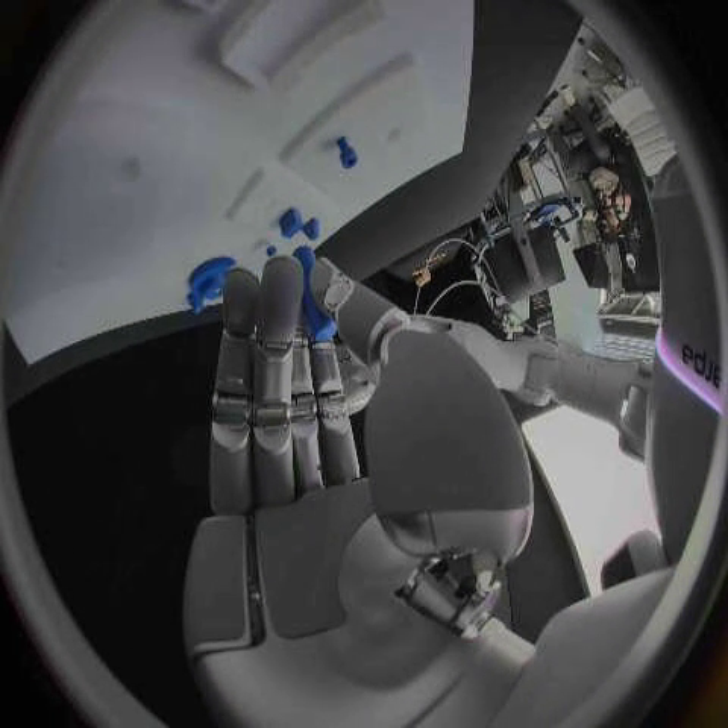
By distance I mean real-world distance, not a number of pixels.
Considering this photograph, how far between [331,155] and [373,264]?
0.451 metres

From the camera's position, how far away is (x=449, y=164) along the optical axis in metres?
0.216

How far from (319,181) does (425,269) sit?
1.981 metres

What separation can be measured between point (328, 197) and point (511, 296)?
1.309m

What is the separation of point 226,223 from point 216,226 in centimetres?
1.0

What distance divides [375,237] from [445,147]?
221 millimetres

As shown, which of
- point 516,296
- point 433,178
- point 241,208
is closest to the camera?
point 241,208

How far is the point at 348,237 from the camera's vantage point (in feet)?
1.083

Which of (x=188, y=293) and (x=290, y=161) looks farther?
(x=188, y=293)

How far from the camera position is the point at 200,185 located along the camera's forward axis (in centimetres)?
9.4

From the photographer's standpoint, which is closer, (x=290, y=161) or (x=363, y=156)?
(x=290, y=161)

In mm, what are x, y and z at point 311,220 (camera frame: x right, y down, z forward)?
(-53, -132, 209)

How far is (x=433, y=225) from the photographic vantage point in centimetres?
44.1

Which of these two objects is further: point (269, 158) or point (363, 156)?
point (363, 156)

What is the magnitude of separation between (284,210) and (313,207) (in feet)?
0.116

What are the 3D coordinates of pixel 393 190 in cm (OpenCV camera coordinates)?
(4.7, -18.6, 23.3)

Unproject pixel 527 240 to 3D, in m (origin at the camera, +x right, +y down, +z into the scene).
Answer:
(0.964, -0.563, 0.845)

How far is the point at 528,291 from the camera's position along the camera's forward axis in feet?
3.137

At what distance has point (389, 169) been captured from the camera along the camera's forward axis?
186 mm

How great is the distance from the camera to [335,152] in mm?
134

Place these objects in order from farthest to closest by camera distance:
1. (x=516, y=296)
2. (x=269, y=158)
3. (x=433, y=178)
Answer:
1. (x=516, y=296)
2. (x=433, y=178)
3. (x=269, y=158)

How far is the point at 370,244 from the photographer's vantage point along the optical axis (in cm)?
41.0

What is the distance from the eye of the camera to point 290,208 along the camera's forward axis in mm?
177
